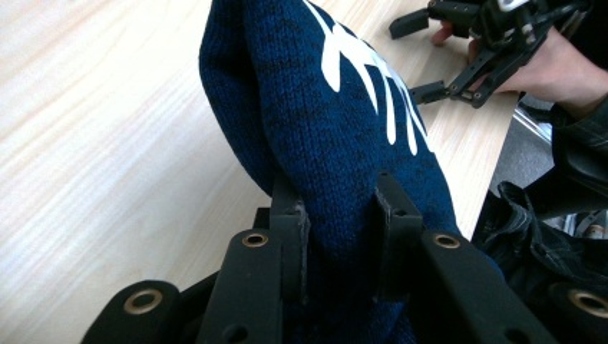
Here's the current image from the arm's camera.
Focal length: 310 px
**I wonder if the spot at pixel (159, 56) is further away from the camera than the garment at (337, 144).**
Yes

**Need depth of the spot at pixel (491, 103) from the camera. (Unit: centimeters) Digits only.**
36.3

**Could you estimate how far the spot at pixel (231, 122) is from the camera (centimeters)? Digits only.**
10.0

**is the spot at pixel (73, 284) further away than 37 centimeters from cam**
No

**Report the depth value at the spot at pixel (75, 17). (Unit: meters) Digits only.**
0.259

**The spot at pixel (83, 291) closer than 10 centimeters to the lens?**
No

